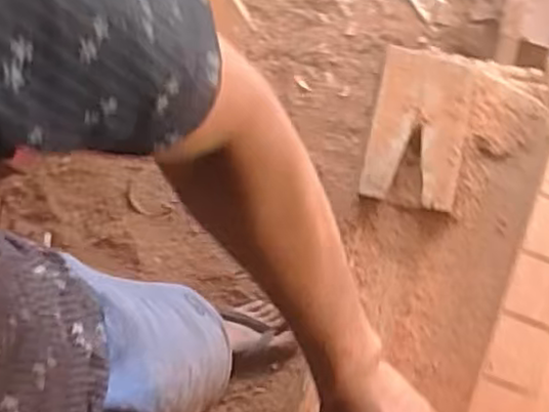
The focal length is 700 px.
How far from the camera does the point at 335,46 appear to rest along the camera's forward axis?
5.220 feet

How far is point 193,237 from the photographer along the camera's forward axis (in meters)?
1.521

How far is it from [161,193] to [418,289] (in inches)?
32.39

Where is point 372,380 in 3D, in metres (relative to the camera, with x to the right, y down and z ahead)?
(0.076, 0.132, 0.534)

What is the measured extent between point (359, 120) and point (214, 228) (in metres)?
1.124

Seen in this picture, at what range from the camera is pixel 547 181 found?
81.3 centimetres

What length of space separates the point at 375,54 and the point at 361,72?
0.173ft

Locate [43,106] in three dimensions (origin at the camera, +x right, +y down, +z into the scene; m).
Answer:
(-0.076, -0.034, 0.253)

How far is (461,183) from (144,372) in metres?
0.440

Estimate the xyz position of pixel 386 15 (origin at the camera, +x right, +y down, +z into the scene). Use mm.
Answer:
(266, -448, 1610)

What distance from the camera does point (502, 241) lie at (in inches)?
32.51

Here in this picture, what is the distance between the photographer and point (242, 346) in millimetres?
1412

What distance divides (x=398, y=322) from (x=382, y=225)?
0.390 feet

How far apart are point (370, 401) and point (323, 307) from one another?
90 mm

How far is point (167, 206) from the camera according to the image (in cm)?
152.6

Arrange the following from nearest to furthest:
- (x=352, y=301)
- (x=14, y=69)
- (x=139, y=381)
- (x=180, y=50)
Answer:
1. (x=14, y=69)
2. (x=180, y=50)
3. (x=352, y=301)
4. (x=139, y=381)

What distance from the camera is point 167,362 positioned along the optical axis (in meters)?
0.672

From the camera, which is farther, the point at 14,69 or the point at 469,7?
the point at 469,7

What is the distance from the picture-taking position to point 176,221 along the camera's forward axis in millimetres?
1525

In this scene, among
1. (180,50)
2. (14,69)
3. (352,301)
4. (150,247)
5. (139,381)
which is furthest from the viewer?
(150,247)

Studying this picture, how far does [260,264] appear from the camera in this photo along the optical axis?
0.485 metres

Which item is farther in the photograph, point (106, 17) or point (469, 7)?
point (469, 7)
